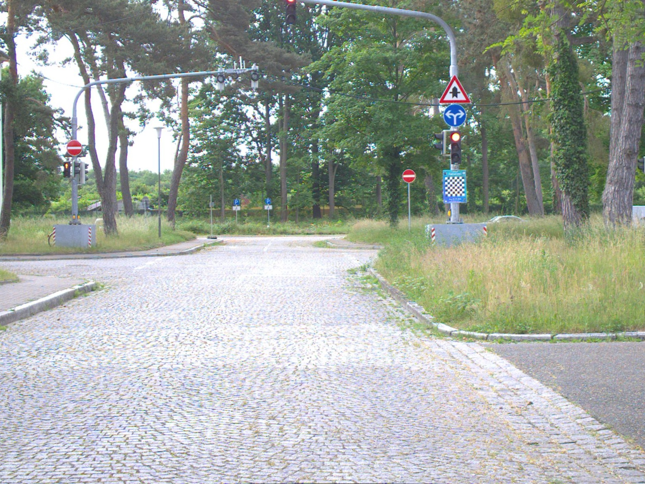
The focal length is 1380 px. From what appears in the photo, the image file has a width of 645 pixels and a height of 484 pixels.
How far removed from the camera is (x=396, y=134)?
208 ft

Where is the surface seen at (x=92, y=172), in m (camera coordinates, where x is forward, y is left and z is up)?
(53.00, 8.84, 2.64)

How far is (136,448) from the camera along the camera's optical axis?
28.6 ft

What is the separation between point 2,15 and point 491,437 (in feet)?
153

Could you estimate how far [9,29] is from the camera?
50.4 meters

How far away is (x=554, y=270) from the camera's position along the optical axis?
857 inches

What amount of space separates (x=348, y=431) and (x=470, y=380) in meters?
3.44

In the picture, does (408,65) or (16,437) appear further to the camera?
(408,65)

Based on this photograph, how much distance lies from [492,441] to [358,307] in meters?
12.9

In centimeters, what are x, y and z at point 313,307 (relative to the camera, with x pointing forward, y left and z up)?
(2189, 14, -103)

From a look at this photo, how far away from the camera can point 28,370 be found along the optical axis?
43.4 ft

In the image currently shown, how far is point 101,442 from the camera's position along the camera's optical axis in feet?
29.7

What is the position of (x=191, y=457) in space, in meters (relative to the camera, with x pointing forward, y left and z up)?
(8.47, 0.80, -1.31)

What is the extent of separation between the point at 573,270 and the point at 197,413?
11900 mm

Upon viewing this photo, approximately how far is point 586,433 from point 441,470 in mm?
2032

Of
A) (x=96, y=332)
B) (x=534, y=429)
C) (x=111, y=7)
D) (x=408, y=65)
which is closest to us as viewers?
(x=534, y=429)

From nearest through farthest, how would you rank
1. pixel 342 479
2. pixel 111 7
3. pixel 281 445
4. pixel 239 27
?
pixel 342 479
pixel 281 445
pixel 111 7
pixel 239 27

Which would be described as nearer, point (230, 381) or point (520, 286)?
point (230, 381)

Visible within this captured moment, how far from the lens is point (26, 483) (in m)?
7.68

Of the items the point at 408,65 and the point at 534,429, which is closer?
the point at 534,429

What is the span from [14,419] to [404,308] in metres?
13.4

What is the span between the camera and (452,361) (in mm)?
14238

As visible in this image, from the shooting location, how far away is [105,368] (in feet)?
43.3
